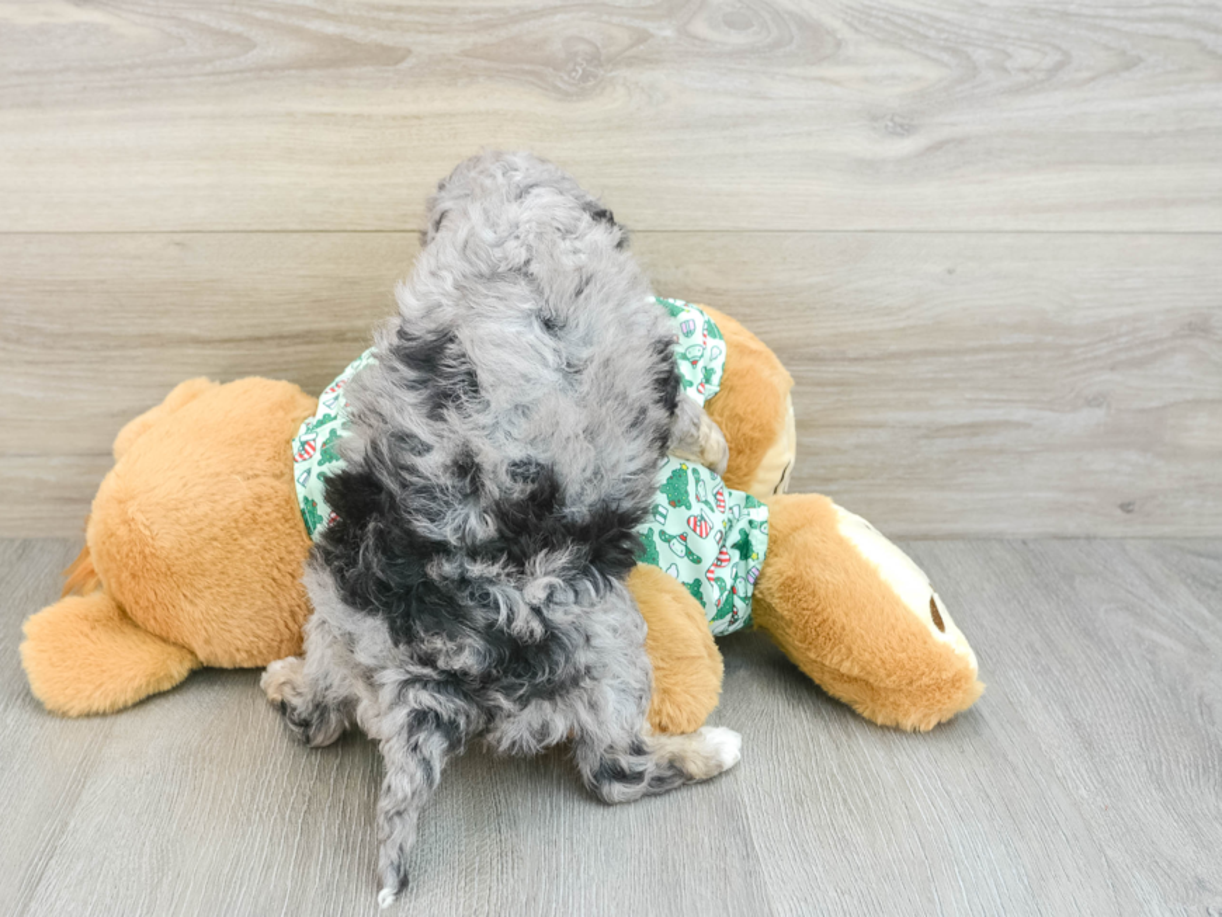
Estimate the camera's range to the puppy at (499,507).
I'd say 61.2 cm.

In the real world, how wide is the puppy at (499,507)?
The puppy at (499,507): about 17.7 cm.

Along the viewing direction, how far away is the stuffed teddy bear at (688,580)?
Maybe 75.0 cm.

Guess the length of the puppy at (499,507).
around 33.7 cm

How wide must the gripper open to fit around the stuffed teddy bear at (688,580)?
Approximately 23.1 cm.

